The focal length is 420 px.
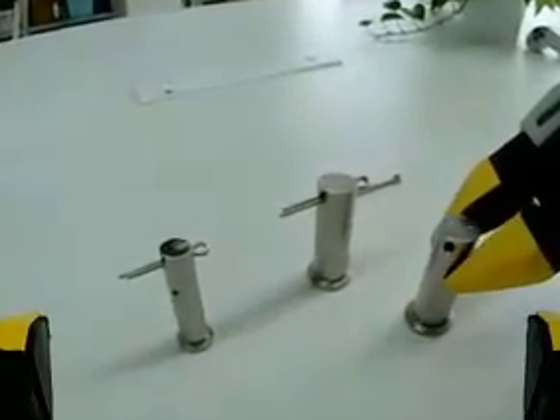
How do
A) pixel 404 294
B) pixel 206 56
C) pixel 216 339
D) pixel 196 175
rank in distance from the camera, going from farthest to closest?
pixel 206 56 → pixel 196 175 → pixel 404 294 → pixel 216 339

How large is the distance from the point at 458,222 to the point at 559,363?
0.113 meters

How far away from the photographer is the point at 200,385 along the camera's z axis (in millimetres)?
180

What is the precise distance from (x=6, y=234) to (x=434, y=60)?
0.623 m

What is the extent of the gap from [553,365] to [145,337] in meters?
0.181

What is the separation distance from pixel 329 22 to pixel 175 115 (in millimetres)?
563

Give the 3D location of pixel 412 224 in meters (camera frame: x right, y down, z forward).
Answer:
(0.090, 0.012, 0.277)

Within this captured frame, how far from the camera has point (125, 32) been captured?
76.6cm

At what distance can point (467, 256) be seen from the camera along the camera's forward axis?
17.1 centimetres

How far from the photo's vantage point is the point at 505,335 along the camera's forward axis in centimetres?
19.7

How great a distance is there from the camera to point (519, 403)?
162mm

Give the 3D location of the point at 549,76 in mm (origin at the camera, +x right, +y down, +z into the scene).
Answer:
(458, -206, 578)

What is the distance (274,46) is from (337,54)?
0.356 feet

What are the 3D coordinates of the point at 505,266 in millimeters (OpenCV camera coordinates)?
(91, 26, 153)

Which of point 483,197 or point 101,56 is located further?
point 101,56

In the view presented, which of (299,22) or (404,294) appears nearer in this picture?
(404,294)

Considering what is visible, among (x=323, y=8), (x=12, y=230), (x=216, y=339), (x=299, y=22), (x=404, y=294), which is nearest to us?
(x=216, y=339)

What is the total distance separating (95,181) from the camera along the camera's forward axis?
1.035ft

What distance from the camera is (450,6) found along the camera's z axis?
0.738 m

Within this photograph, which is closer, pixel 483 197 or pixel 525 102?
pixel 483 197

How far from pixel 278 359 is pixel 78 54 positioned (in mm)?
665

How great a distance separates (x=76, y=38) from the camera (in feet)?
2.458

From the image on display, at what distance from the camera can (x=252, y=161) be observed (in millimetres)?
346
